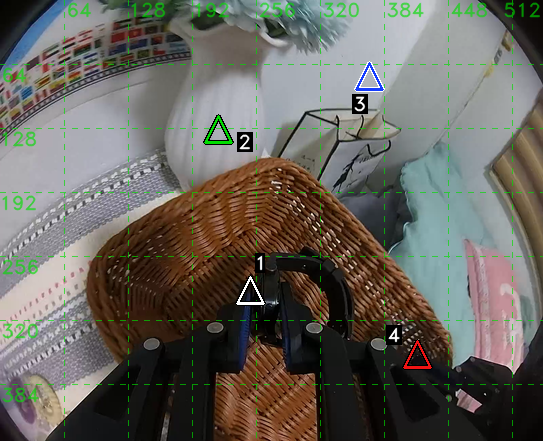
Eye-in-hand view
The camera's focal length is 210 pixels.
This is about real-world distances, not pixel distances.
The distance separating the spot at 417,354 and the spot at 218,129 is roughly 0.28 m.
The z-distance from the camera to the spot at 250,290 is 0.11 m.
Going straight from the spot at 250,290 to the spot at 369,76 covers 0.51 m.
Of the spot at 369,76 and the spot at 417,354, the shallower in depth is the spot at 417,354.
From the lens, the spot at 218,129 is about 0.13 m away.
